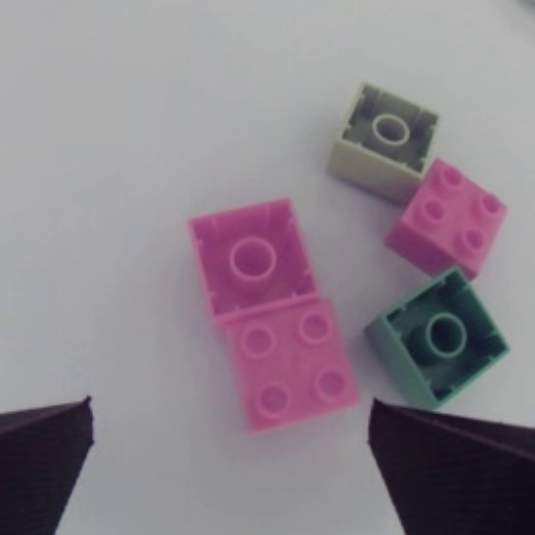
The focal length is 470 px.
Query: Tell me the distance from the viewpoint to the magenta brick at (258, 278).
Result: 12.9 centimeters
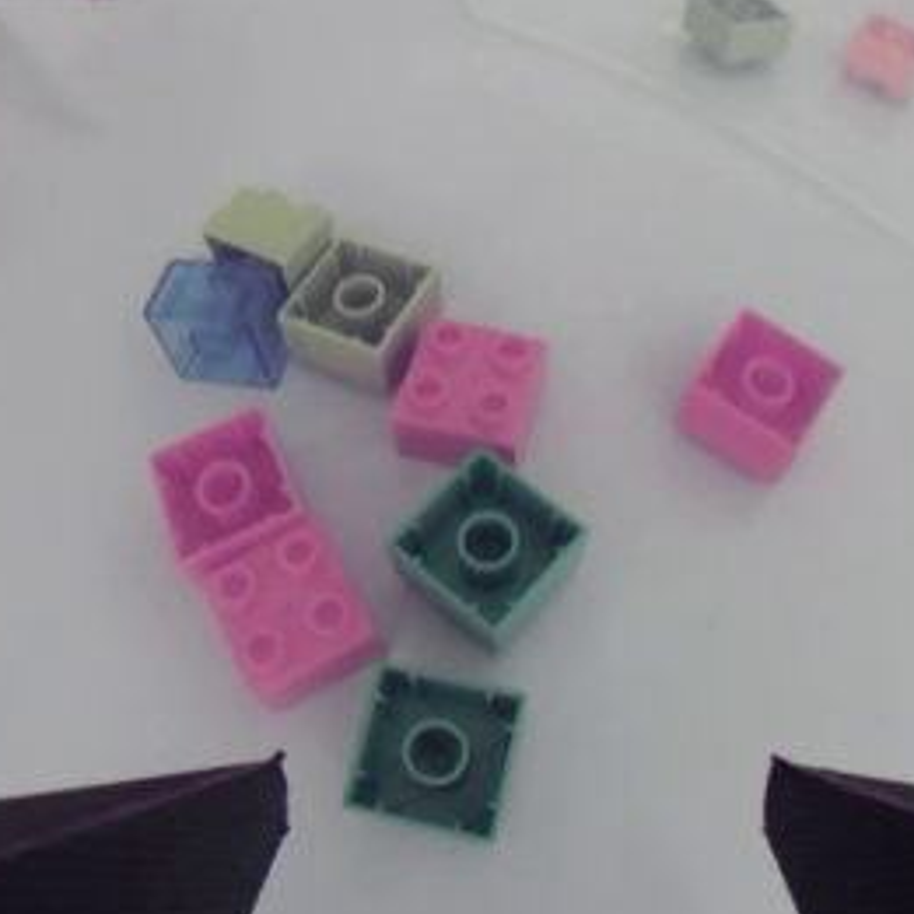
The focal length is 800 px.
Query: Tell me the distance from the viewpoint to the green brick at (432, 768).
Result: 16.1 centimeters
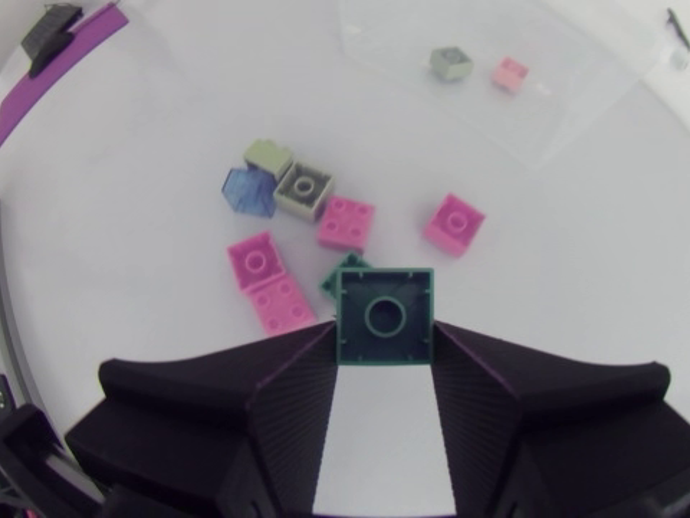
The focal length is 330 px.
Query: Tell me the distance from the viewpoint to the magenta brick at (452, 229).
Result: 21.7 centimeters
